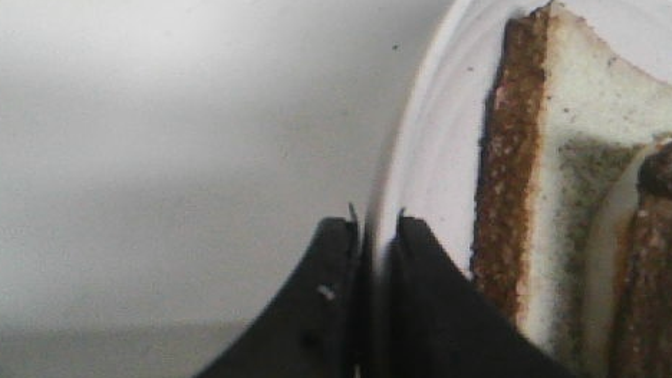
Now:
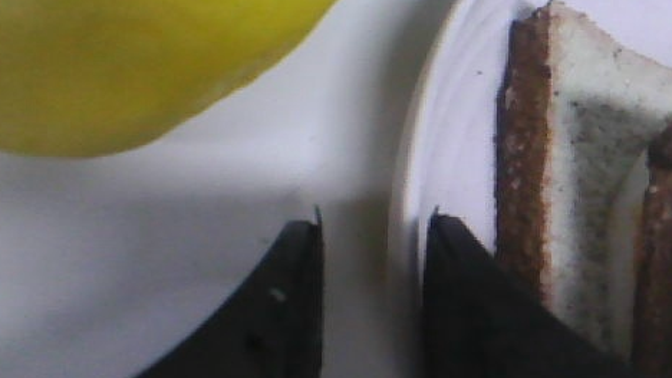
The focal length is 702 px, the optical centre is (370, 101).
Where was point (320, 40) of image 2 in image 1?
out of view
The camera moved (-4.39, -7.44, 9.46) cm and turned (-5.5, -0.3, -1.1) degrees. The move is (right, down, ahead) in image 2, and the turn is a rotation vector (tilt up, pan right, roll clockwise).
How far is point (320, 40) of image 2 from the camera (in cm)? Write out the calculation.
In image 1: out of view, so can't triangulate
Depth ≈ 15.8 cm
